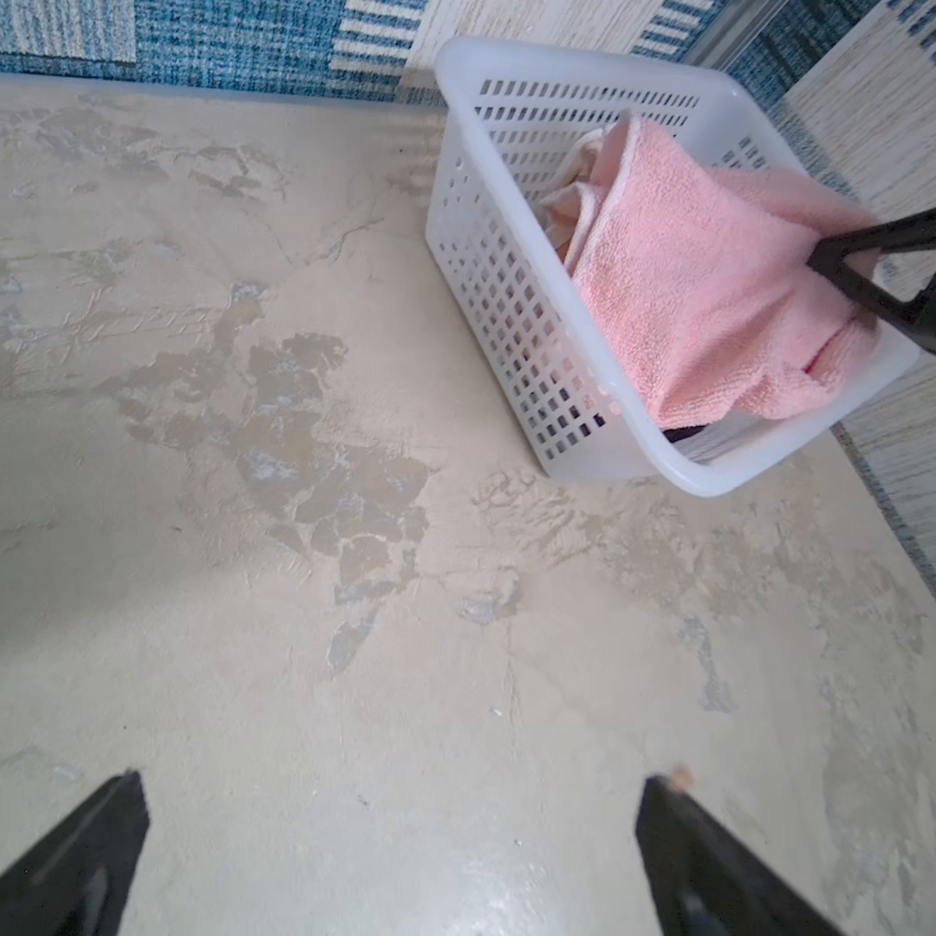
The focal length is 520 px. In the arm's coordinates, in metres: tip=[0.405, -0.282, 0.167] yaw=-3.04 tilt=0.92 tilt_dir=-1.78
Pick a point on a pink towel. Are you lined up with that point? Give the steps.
Pink towel: at (683, 245)
Where the gripper would land if lowered straight down: (252, 718)
Offset right in the image ~ 0.209 m
Offset up in the image ~ 0.230 m
Image right, in the arm's axes = (cos(yaw), sin(yaw)) = (cos(-3.04), sin(-3.04)) = (-0.995, -0.101)
Image up, in the arm's axes = (-sin(yaw), cos(yaw)) = (0.101, -0.995)
Move = offset right * image right + offset up * image up = 0.209 * (-0.995, -0.101) + 0.230 * (0.101, -0.995) = (-0.185, -0.250) m
New position = tip + move = (0.405, -0.282) + (-0.185, -0.250) = (0.220, -0.532) m
Length of the move = sqrt((-0.185)**2 + (-0.250)**2) = 0.311 m
Lined up (within 0.02 m)? 0.311 >= 0.02, so no
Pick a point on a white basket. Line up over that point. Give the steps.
White basket: at (527, 95)
Where the gripper would land if lowered straight down: (252, 718)
Offset right in the image ~ 0.131 m
Offset up in the image ~ 0.336 m
Image right, in the arm's axes = (cos(yaw), sin(yaw)) = (cos(-3.04), sin(-3.04)) = (-0.995, -0.101)
Image up, in the arm's axes = (-sin(yaw), cos(yaw)) = (0.101, -0.995)
Move = offset right * image right + offset up * image up = 0.131 * (-0.995, -0.101) + 0.336 * (0.101, -0.995) = (-0.096, -0.348) m
New position = tip + move = (0.405, -0.282) + (-0.096, -0.348) = (0.309, -0.630) m
Length of the move = sqrt((-0.096)**2 + (-0.348)**2) = 0.361 m
Lined up before moving (within 0.02 m)? 0.361 >= 0.02, so no
